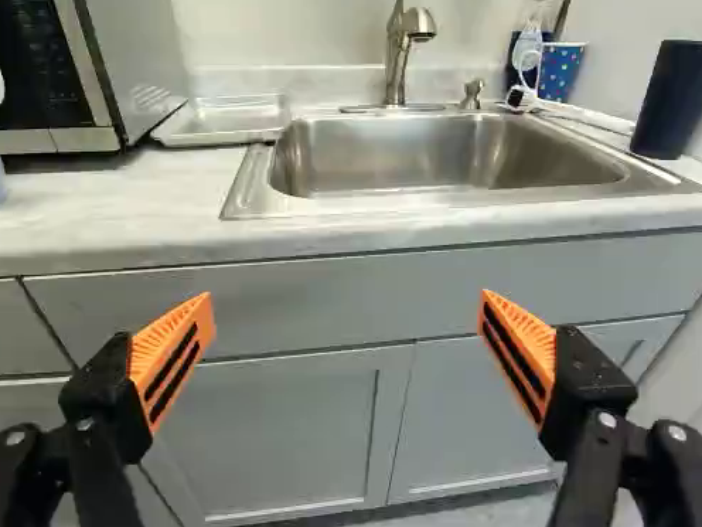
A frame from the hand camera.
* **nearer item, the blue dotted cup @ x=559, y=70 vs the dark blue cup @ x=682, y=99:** the dark blue cup
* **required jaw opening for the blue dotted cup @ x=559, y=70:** 81 mm
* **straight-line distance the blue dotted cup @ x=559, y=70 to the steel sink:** 313 mm
